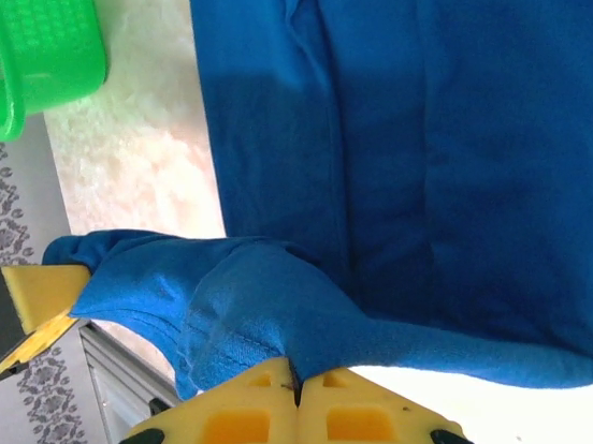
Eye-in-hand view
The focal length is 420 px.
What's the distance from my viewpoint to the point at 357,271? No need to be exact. Approximately 27 cm.
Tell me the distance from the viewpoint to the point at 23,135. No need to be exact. I'd estimate 57 cm.
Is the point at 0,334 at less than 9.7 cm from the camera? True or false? false
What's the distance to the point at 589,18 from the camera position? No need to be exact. Maybe 15 cm.
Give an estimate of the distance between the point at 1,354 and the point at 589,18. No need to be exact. That's roughly 29 cm.
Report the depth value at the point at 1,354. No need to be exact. The point at 1,354 sits about 20 cm away.
